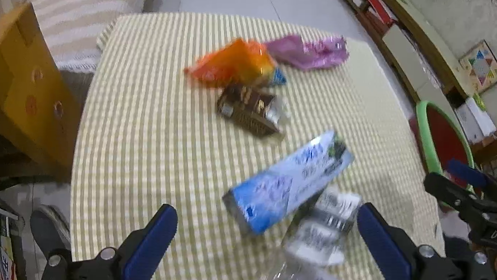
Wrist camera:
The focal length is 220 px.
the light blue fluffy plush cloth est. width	no light blue fluffy plush cloth visible
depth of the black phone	not in the image
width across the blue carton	4.7cm
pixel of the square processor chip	can't see any square processor chip
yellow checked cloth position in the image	(154,140)
